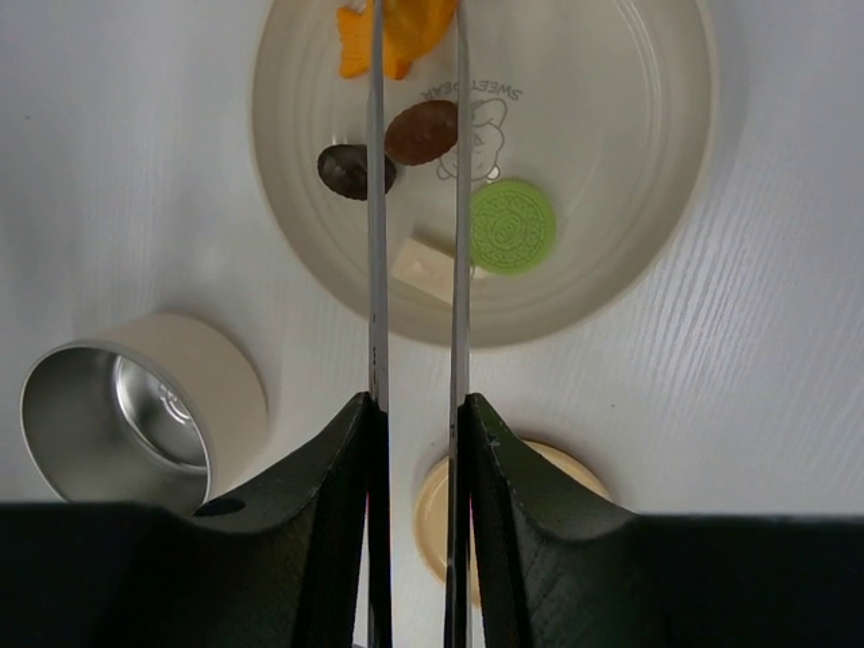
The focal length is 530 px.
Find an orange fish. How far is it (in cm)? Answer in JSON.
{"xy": [392, 34], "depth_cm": 22.1}
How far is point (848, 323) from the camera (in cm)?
23.1
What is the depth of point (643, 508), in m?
0.282
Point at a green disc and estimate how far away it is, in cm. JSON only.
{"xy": [512, 228], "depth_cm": 24.2}
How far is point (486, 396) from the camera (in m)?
0.282
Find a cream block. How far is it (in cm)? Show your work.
Pixel: (421, 267)
Edge pixels: (398, 254), (453, 284)
Size in the image = sqrt((453 - 398)**2 + (284 - 254)**2) = 63 px
True size ~ 3.0 cm
Distance from the camera = focal length * true size / size in the image = 530 * 3.0 / 63 = 25.2 cm
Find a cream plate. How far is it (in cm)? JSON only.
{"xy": [648, 243], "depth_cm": 22.6}
